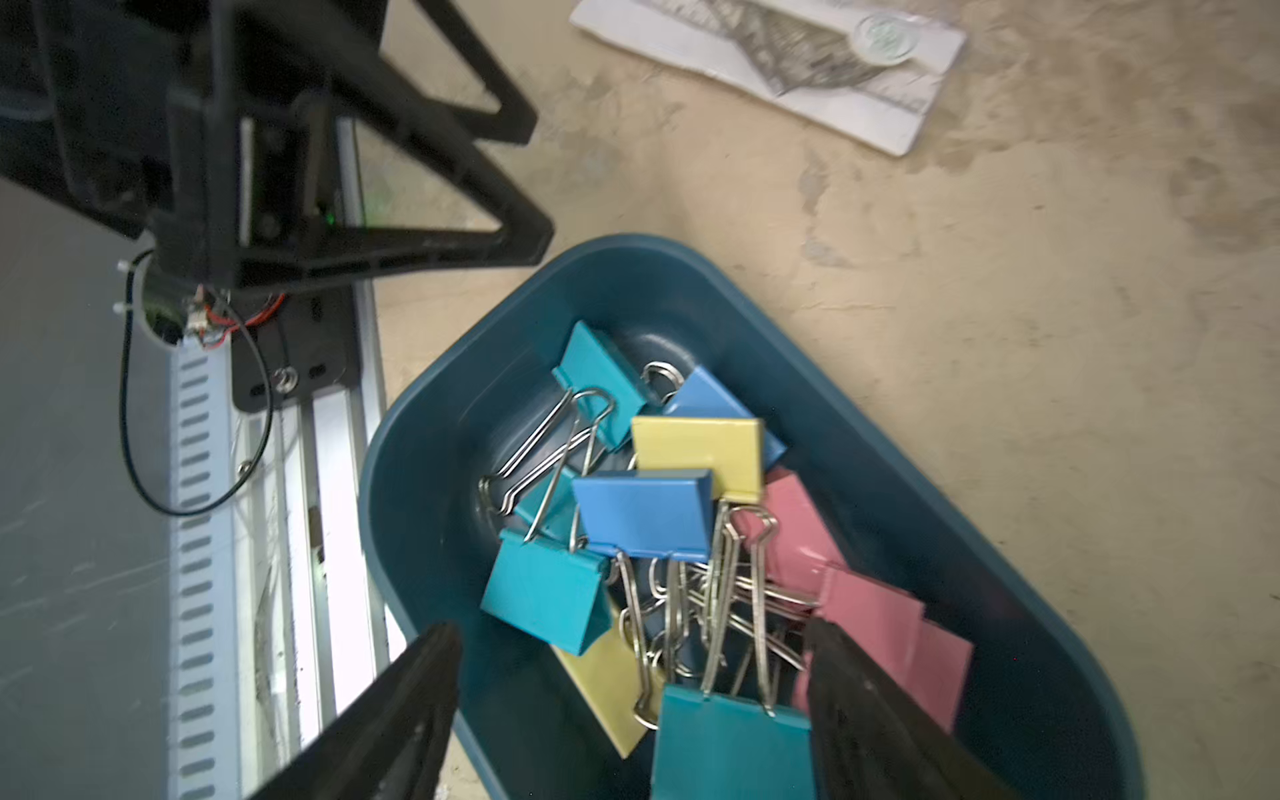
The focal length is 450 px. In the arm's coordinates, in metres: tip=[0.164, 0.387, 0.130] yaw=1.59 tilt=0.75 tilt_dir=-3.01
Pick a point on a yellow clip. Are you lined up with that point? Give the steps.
Yellow clip: pixel (677, 443)
Spot straight below the gripper: (660, 593)
Offset right in the image ≈ 0.009 m
Offset up in the image ≈ 0.055 m
Image right, in the arm's axes = (cos(yaw), sin(yaw)) = (cos(1.59), sin(1.59)) = (-0.019, 1.000)
Image up, in the arm's axes = (-sin(yaw), cos(yaw)) = (-1.000, -0.019)
Move = offset right * image right + offset up * image up = 0.009 * (-0.019, 1.000) + 0.055 * (-1.000, -0.019) = (-0.055, 0.008) m
Goal = tip + move = (0.164, 0.387) + (-0.055, 0.008) = (0.109, 0.395) m
Length of the move = sqrt((-0.055)^2 + 0.008^2) = 0.056 m
Lined up (within 0.02 m)? 0.056 >= 0.02, so no
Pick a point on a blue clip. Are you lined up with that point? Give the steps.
Blue clip: pixel (647, 512)
Spot straight below the gripper: (660, 593)
Offset right in the image ≈ -0.003 m
Offset up in the image ≈ 0.030 m
Image right, in the arm's axes = (cos(yaw), sin(yaw)) = (cos(1.59), sin(1.59)) = (-0.019, 1.000)
Image up, in the arm's axes = (-sin(yaw), cos(yaw)) = (-1.000, -0.019)
Move = offset right * image right + offset up * image up = -0.003 * (-0.019, 1.000) + 0.030 * (-1.000, -0.019) = (-0.030, -0.004) m
Goal = tip + move = (0.164, 0.387) + (-0.030, -0.004) = (0.134, 0.383) m
Length of the move = sqrt((-0.030)^2 + (-0.004)^2) = 0.030 m
Lined up (within 0.02 m)? 0.030 >= 0.02, so no
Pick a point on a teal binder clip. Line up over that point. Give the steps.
Teal binder clip: pixel (593, 362)
Spot straight below the gripper: (660, 593)
Offset right in the image ≈ -0.029 m
Offset up in the image ≈ 0.094 m
Image right, in the arm's axes = (cos(yaw), sin(yaw)) = (cos(1.59), sin(1.59)) = (-0.019, 1.000)
Image up, in the arm's axes = (-sin(yaw), cos(yaw)) = (-1.000, -0.019)
Move = offset right * image right + offset up * image up = -0.029 * (-0.019, 1.000) + 0.094 * (-1.000, -0.019) = (-0.093, -0.031) m
Goal = tip + move = (0.164, 0.387) + (-0.093, -0.031) = (0.071, 0.356) m
Length of the move = sqrt((-0.093)^2 + (-0.031)^2) = 0.098 m
Lined up already (within 0.02 m)? 0.098 >= 0.02, so no
